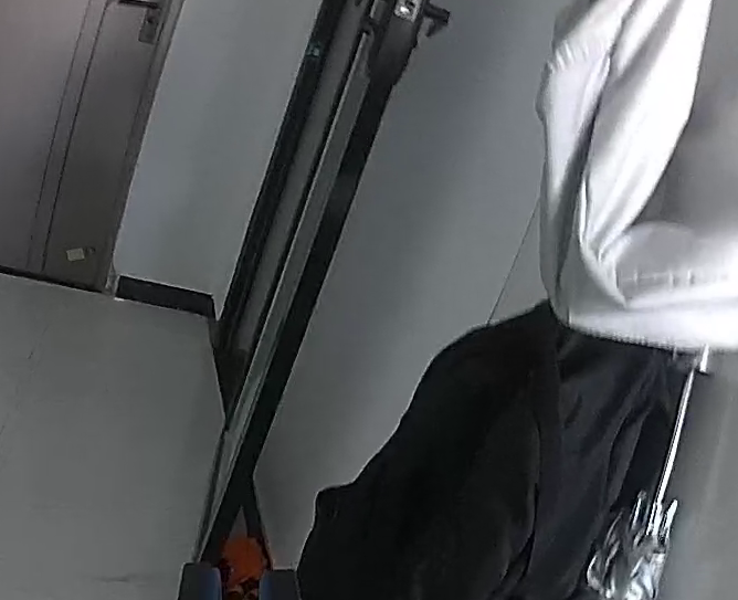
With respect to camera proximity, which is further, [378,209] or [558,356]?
[378,209]

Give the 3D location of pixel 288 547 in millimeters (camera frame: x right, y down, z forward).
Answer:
(-127, 409, 1075)

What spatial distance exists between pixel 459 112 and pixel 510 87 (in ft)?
0.365

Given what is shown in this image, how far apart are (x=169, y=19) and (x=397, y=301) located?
5.103 ft

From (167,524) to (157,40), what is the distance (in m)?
1.539

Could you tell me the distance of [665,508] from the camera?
415 mm

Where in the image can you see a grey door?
[70, 33]

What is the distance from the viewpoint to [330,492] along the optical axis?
0.665 m

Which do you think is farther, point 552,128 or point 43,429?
point 43,429

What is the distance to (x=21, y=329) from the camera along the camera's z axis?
1739 millimetres

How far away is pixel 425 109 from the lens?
950 millimetres

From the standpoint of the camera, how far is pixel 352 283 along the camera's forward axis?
1.045 meters

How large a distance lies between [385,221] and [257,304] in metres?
0.999

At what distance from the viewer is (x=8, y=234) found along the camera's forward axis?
2075 mm

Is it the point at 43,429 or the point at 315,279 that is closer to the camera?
the point at 315,279

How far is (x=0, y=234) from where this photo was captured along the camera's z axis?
2.063m

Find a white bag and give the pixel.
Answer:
(688,144)

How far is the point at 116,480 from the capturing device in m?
1.267

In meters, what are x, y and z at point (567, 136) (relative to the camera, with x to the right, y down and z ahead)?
(0.111, -0.092, 0.359)
